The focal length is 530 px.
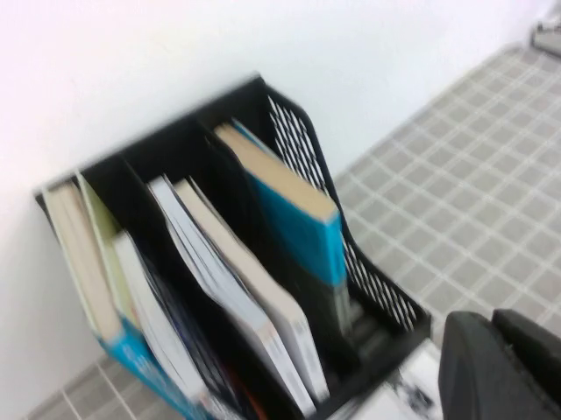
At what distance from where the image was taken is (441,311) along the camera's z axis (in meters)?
0.67

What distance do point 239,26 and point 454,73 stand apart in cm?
47.2

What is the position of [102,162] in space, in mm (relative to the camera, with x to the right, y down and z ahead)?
(-159, -50, 488)

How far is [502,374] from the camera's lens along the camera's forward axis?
0.08 metres

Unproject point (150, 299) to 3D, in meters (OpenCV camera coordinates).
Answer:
(-0.093, 0.061, 0.391)

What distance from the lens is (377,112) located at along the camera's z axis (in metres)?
0.79

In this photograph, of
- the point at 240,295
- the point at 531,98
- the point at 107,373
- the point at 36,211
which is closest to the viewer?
the point at 240,295

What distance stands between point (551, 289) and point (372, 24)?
0.40 metres

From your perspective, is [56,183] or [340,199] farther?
[340,199]

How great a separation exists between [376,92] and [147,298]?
498 mm

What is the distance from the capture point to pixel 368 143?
81.7 centimetres

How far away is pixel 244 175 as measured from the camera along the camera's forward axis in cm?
47.8

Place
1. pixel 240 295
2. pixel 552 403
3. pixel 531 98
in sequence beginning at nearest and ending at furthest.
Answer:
1. pixel 552 403
2. pixel 240 295
3. pixel 531 98

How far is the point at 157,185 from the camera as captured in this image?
45.7 centimetres

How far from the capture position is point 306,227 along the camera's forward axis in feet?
1.49

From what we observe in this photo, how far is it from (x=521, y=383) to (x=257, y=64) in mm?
539

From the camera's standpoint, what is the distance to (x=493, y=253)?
71.8 cm

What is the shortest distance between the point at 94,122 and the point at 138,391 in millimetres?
349

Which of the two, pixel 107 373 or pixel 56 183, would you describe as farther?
pixel 107 373

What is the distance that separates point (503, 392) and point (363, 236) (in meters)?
0.70

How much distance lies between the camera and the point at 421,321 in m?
0.57

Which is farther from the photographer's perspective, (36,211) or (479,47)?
(479,47)

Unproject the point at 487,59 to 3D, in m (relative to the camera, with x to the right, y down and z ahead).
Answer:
(0.389, -0.290, 0.985)
